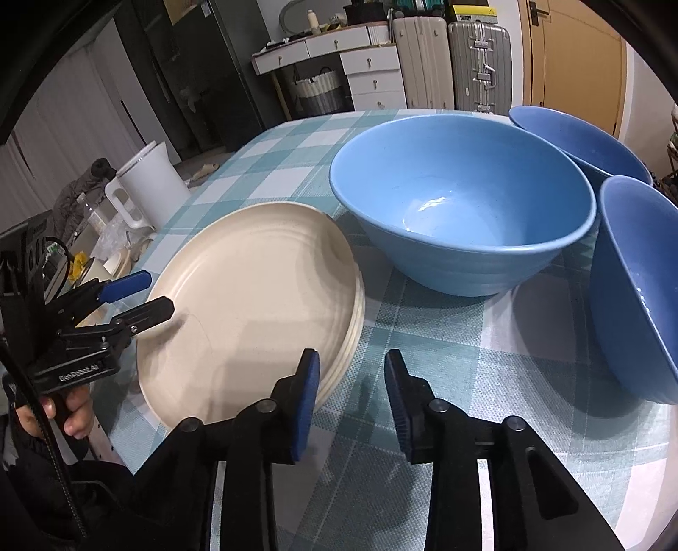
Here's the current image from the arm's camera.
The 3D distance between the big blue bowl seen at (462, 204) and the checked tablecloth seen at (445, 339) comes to 13.3 cm.
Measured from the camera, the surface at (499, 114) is 115.2 cm away.
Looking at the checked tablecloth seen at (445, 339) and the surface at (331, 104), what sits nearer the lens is the checked tablecloth seen at (445, 339).
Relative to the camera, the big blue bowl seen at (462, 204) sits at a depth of 22.1 cm.
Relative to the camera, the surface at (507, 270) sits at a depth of 10.8 cm.
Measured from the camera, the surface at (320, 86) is 140.2 cm away.
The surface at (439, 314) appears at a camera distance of 18.2 cm.
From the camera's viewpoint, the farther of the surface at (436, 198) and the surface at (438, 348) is the surface at (436, 198).
